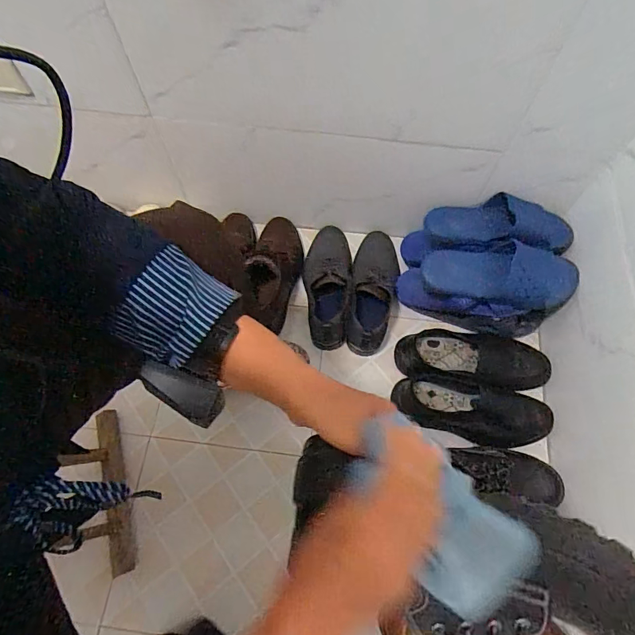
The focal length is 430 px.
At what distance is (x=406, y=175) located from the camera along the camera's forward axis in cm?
79.1

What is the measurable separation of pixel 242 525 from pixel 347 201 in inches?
25.27

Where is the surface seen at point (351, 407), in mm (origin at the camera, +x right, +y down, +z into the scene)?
(27, 70, 335)

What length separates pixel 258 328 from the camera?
365 mm

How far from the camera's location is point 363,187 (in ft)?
2.75

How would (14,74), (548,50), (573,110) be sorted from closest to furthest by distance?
(548,50)
(573,110)
(14,74)

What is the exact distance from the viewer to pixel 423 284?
0.82 meters

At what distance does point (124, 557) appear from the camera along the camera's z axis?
0.72 metres

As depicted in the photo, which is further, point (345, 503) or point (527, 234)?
point (527, 234)

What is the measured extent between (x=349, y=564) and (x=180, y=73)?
72.2cm

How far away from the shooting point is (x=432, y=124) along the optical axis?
685 mm

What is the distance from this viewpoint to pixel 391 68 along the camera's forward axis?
0.62 m

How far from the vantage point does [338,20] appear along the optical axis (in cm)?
57.3

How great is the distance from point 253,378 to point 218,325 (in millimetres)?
51

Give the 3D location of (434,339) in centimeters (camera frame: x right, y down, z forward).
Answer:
(22.3, 4.2, 81.8)

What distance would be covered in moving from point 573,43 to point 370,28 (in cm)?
26.1

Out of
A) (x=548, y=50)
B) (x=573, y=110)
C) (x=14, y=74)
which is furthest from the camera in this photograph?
(x=14, y=74)

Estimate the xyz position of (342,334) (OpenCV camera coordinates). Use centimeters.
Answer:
(4.6, 3.2, 79.6)

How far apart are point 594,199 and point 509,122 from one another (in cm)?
21.2

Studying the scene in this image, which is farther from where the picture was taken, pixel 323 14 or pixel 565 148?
pixel 565 148

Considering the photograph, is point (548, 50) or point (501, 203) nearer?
point (548, 50)

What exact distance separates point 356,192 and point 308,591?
2.368 ft

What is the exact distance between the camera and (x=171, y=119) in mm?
752
